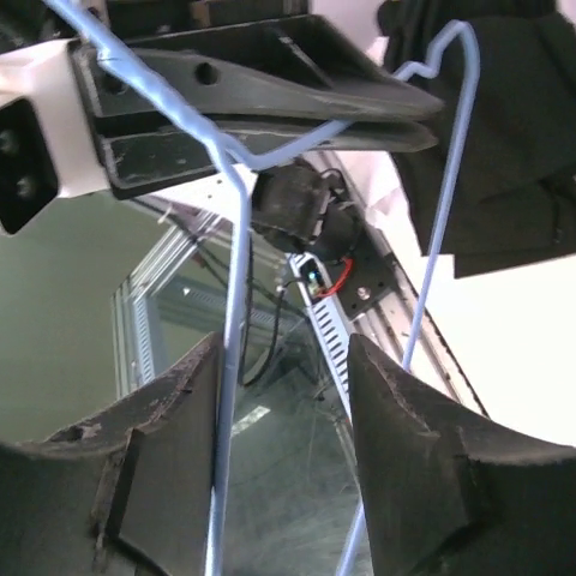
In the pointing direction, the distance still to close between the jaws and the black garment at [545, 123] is 0.260 metres.
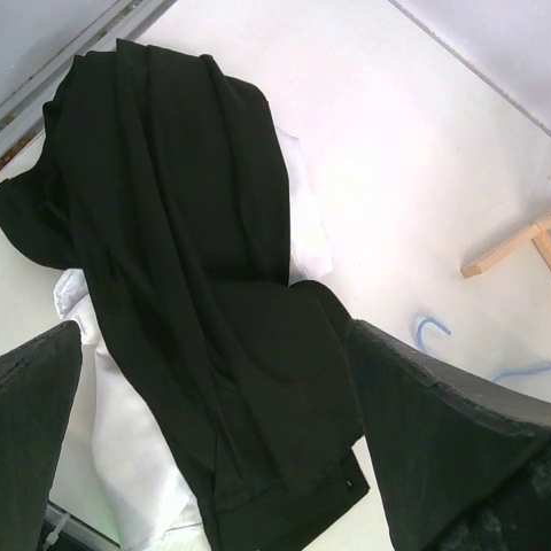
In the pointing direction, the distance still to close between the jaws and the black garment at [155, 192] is 0.172 metres.
